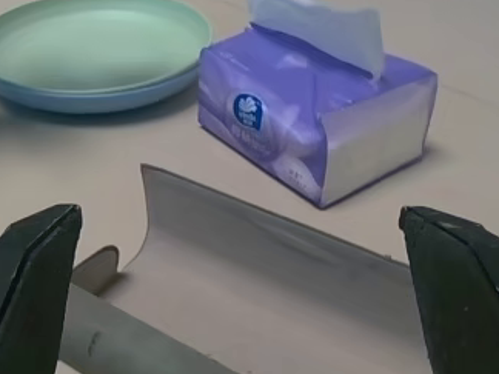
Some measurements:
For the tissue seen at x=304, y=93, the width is 141 mm.
